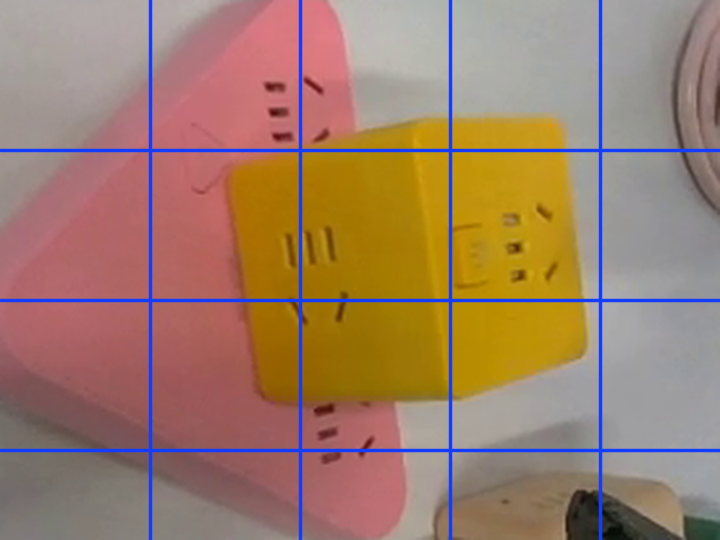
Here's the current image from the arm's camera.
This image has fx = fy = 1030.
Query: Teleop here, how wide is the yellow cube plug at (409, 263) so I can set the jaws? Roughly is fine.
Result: 8cm
